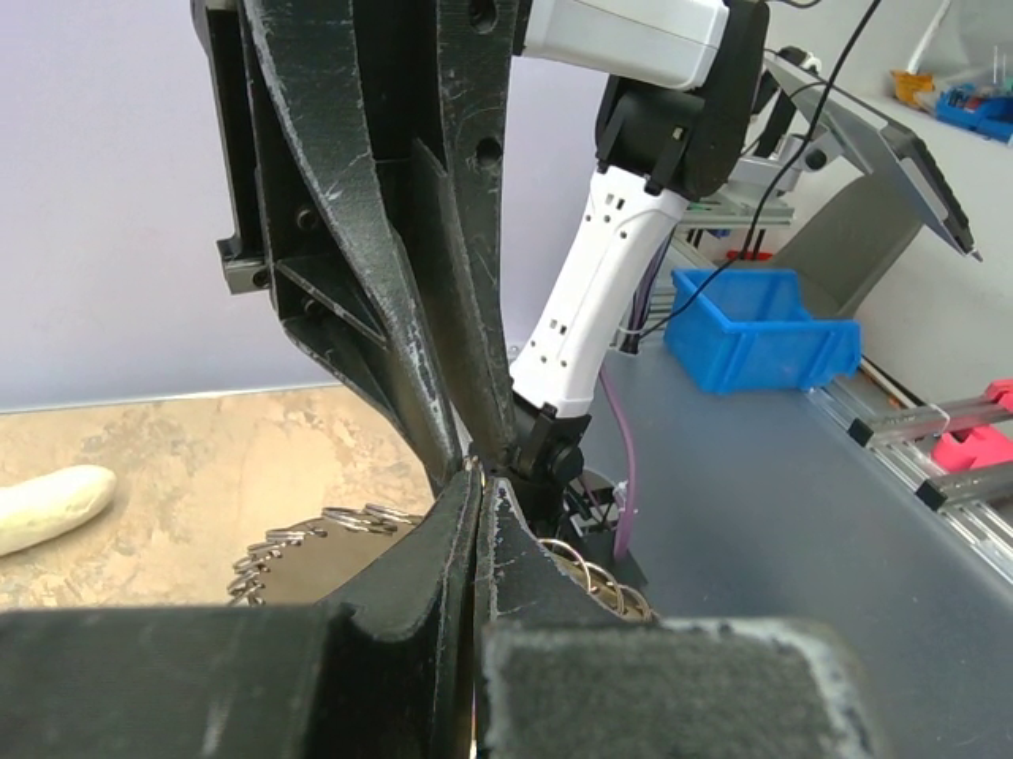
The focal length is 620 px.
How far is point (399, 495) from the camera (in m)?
0.62
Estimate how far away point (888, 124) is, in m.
0.56
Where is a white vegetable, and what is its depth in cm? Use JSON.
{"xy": [43, 506], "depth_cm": 49.5}
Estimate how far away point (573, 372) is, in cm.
49.2
